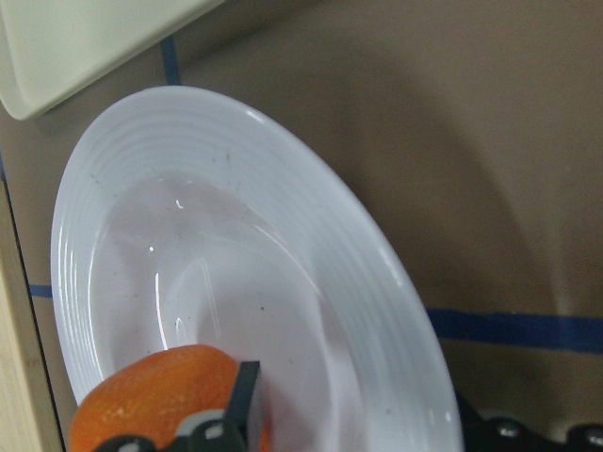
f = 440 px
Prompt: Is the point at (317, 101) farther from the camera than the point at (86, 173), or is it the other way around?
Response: the point at (86, 173)

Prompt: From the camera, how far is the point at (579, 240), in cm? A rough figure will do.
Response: 11 centimeters

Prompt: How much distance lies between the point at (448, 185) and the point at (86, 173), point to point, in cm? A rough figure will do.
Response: 15 centimeters

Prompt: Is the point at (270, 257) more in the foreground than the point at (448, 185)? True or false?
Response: false

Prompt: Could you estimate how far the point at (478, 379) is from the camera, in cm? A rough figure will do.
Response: 13 centimeters

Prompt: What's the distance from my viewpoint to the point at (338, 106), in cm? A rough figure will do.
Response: 15 centimeters

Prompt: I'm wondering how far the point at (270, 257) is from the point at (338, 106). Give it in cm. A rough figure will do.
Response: 6 centimeters

